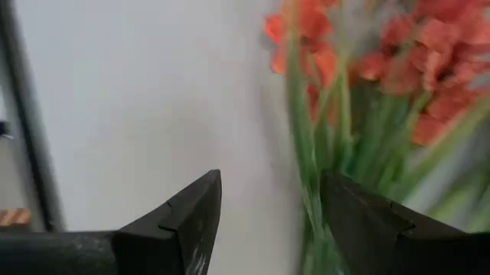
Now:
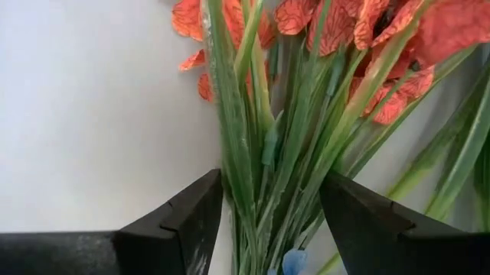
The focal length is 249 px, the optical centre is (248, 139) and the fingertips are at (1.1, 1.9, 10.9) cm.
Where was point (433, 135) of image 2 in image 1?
[468, 168]
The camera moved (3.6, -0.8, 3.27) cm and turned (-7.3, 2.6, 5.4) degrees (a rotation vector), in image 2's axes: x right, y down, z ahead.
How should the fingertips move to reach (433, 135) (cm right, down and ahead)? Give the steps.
Same point in image 1: (468, 168)
Lens distortion: small, but there's too little parallax to triangulate reliably
Depth ~ 9.7 cm
Right of the camera = (x - centre x) * depth / focal length = (433 - 248) * 9.7 / 249 = 7.2 cm
Down from the camera = (y - centre y) * depth / focal length = (135 - 139) * 9.7 / 249 = -0.2 cm
Offset = (right, down, depth) - fingertips = (7.2, -0.2, 9.7) - (1.1, 1.9, 10.9) = (6.1, -2.1, -1.2) cm
Between the fingers? no
